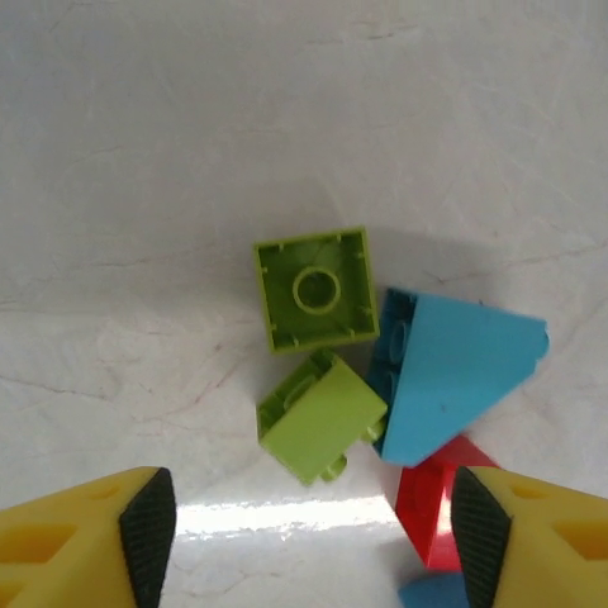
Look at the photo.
**Distance and direction, both horizontal and vertical, from the gripper's aim to the lime green brick seen at <314, 281>? I need it in m.**
right by 0.001 m, then up by 0.017 m

**What is the projected distance from the fingertips to the lime green brick seen at <314, 281> along the approach direction?
[A] 0.062 m [B] 0.037 m**
A

**gap between jaw tips and the blue studded plastic brick seen at <450, 355>?
[A] 0.032 m [B] 0.061 m [C] 0.115 m**
B

